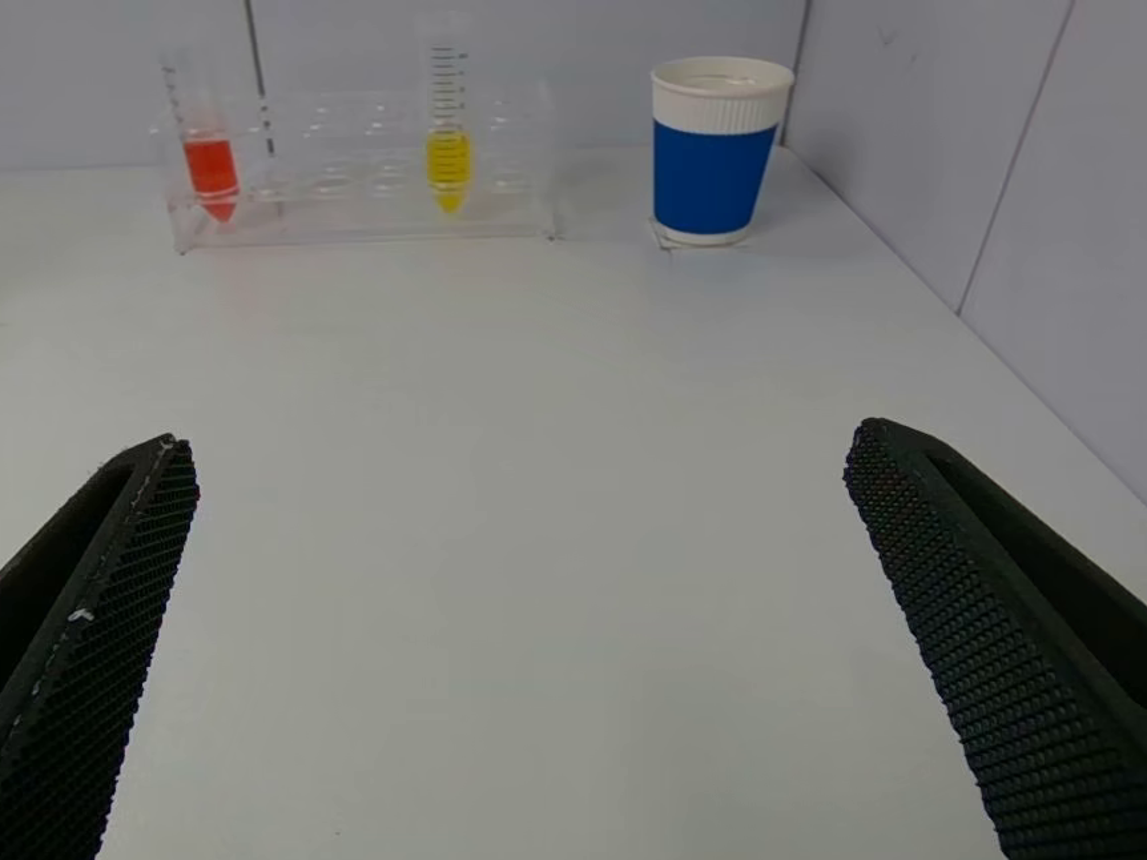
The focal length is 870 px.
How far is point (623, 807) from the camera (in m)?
0.233
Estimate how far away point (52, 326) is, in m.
0.466
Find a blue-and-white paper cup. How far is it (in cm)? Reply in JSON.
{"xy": [723, 95], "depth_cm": 45.3}
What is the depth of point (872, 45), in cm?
52.5
